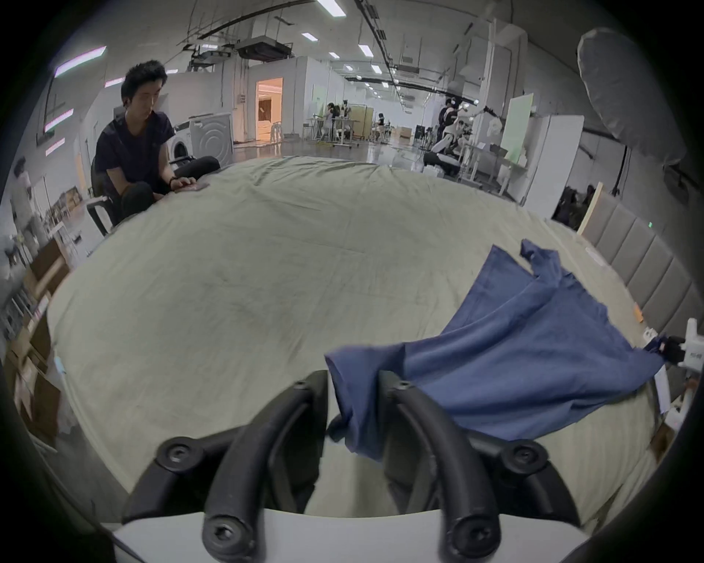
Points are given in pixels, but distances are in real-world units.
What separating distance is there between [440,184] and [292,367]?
826 mm

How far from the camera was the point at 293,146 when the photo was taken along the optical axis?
4402 millimetres

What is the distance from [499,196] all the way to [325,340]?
412.6 centimetres

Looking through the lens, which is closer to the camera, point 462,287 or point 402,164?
point 462,287

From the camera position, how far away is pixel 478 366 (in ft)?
0.570

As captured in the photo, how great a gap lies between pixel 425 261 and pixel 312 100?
24.290 ft

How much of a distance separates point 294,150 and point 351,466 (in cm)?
519.4

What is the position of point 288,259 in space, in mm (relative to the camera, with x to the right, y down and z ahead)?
(-89, -32, 280)

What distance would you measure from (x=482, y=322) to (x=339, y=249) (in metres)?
0.219

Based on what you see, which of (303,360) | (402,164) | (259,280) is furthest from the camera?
(402,164)

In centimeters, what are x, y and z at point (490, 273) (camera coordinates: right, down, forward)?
(22.7, -1.4, 29.5)

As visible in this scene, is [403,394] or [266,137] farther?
[266,137]

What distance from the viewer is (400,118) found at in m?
5.075

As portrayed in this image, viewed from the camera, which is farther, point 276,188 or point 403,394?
point 276,188

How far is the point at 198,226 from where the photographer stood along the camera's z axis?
338 mm

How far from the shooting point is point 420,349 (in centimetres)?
18.1

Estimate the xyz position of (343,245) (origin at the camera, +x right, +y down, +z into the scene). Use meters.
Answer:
(-0.014, -0.058, 0.318)

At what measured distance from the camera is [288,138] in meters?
5.419

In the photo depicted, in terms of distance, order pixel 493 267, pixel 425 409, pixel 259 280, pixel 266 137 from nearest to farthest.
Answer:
pixel 425 409 → pixel 259 280 → pixel 493 267 → pixel 266 137

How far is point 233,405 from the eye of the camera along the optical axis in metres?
0.136

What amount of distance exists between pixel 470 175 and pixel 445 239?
415.5cm

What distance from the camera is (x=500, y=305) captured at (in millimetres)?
239

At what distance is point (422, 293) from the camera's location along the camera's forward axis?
0.254 m
